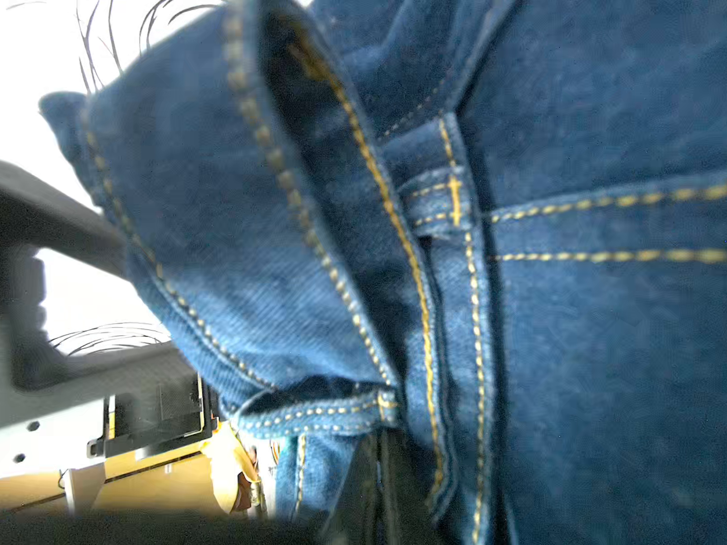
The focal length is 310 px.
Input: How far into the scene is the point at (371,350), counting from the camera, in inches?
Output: 3.2
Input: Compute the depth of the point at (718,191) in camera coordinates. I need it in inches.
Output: 1.5
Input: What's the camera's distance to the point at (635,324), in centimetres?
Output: 4.6
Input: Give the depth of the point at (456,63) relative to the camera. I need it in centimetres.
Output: 6.5
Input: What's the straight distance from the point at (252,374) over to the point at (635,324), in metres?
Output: 0.088
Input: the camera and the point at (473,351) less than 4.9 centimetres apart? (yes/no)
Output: No
